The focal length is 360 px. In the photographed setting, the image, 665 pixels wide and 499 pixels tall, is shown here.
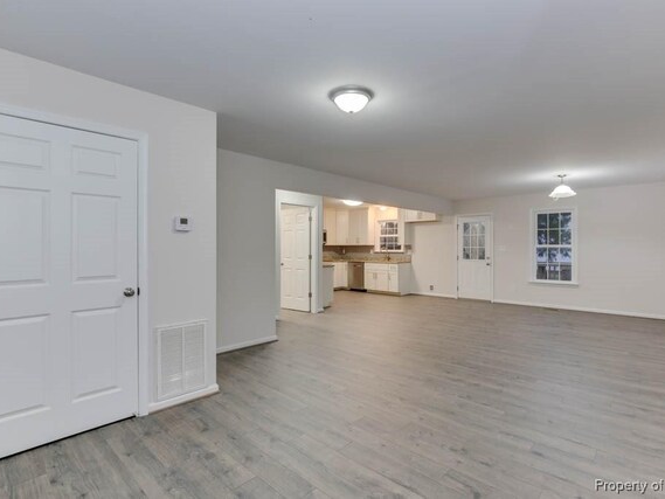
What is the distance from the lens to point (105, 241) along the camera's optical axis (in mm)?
2659

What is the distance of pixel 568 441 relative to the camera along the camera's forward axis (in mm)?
2361

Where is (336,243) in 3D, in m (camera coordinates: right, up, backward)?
(0.12, 0.18, -10.93)

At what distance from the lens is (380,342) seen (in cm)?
484

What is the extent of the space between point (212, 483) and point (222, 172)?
331 cm

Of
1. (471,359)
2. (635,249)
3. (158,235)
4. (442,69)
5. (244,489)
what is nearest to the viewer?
(244,489)

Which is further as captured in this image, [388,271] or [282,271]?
[388,271]

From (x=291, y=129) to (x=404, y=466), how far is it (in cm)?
301

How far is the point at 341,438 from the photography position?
96.2 inches

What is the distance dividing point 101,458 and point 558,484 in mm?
2672

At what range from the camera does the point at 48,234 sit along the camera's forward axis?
2427 millimetres

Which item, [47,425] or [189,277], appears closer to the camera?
[47,425]

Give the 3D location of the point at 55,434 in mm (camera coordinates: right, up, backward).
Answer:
(-1829, -1223, -2453)

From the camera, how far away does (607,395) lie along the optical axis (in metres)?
3.07

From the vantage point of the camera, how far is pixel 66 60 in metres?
2.38

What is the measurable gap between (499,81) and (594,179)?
474 centimetres

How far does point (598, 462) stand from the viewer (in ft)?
6.95

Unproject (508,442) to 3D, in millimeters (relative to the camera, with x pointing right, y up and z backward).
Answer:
(1179, -1285, -2362)

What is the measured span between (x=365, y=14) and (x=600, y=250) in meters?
7.12

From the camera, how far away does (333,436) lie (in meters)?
2.48

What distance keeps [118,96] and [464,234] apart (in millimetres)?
7752

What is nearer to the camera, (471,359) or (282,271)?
(471,359)

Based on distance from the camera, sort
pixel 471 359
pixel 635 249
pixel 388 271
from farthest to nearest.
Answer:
pixel 388 271 > pixel 635 249 > pixel 471 359
